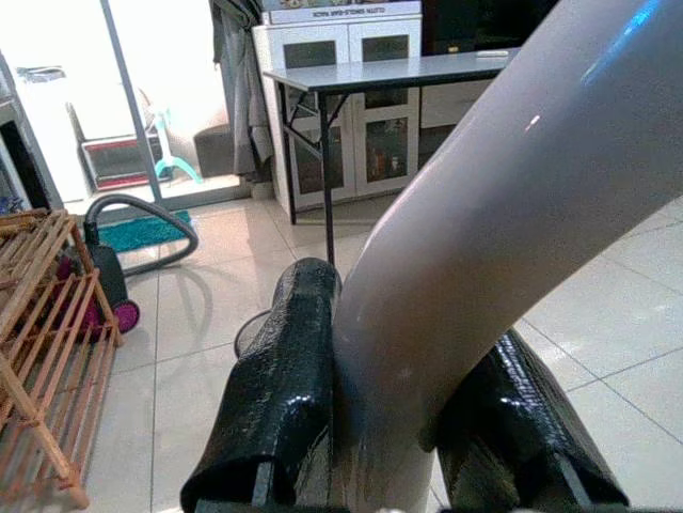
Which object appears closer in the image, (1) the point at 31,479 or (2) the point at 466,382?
(2) the point at 466,382

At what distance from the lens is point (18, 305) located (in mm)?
742

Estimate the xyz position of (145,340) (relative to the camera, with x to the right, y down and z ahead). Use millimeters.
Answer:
(-572, 253, 1261)

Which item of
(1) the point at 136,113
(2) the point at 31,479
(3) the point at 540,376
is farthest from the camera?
(1) the point at 136,113

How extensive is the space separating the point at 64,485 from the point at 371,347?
98.9 centimetres

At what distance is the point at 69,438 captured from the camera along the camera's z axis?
0.917 m

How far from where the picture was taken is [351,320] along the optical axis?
0.203ft

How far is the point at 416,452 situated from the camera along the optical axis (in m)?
0.074

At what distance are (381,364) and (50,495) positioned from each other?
43.61 inches

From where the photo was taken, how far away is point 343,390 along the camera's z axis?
66 mm

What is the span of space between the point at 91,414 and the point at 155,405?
0.142 meters

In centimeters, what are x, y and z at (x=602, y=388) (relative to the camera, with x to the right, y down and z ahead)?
(62.9, 32.8, 105.5)

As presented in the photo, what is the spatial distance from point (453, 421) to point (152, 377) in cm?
122.3

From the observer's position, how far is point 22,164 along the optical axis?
5.012ft

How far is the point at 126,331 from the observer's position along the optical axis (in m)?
1.283

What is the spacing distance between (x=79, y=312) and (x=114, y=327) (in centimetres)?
21.6

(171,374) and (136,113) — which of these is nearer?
(171,374)

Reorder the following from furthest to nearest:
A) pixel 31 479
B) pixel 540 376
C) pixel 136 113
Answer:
pixel 136 113 > pixel 31 479 > pixel 540 376

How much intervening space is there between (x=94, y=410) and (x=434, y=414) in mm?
1182

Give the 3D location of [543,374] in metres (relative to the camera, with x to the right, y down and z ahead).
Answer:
(0.028, 0.017, 0.062)

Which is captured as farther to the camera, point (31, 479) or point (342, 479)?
point (31, 479)

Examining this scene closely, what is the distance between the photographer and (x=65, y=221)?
3.398 feet

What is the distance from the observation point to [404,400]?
0.064 m
